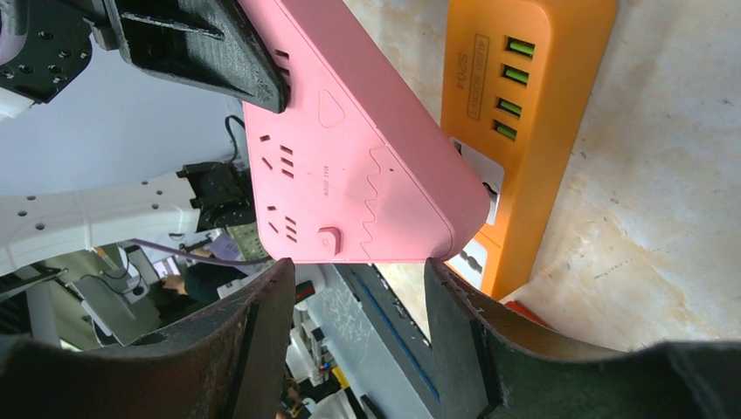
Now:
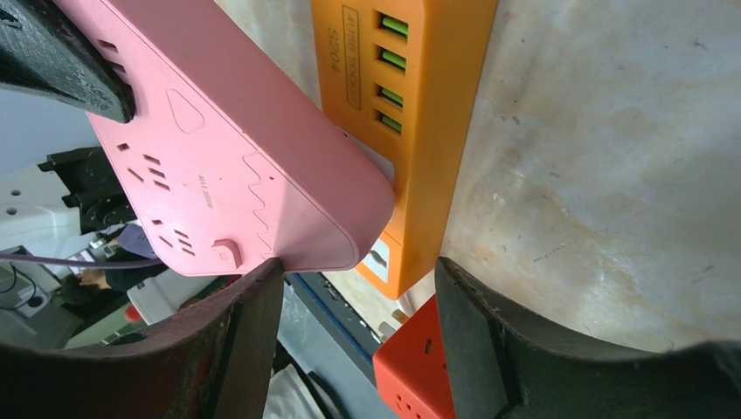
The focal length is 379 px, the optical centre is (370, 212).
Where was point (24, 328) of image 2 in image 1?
[127, 312]
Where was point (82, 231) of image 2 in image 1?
[197, 229]
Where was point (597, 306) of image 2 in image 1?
[651, 322]
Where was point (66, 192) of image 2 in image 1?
[193, 196]
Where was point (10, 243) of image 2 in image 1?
[148, 232]
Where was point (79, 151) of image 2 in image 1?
[206, 164]
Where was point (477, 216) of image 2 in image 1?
[545, 236]
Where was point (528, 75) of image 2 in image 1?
[594, 120]
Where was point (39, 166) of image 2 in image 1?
[177, 173]
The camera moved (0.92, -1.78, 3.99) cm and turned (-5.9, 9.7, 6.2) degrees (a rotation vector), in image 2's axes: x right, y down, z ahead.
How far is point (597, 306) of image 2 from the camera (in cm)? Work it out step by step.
In image 1: (651, 322)
Lens distortion: small
Corrected for the turn = (651, 322) rotated by (5.9, -9.7, -6.2) degrees = (565, 248)
Parallax in y = 248 - 306 = -58 px
Pixels from centre = 248 - 212 = 36 px
Depth = (focal length × move down - pixels from centre × move ahead) / parallax = (379 × (-1.78) - 36 × 3.99) / (-58) = (-674.62 - 143.64) / (-58) = -818.26 / (-58) = 14.1 cm
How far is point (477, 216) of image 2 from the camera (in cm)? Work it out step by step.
In image 1: (545, 236)
Lens distortion: small
Corrected for the turn = (545, 236) rotated by (5.9, -9.7, -6.2) degrees = (472, 182)
Parallax in y = 182 - 216 = -34 px
Pixels from centre = 182 - 212 = -30 px
Depth = (focal length × move down - pixels from centre × move ahead) / parallax = (379 × (-1.78) - (-30) × 3.99) / (-34) = (-674.62 - (-119.7)) / (-34) = -554.92 / (-34) = 16.3 cm
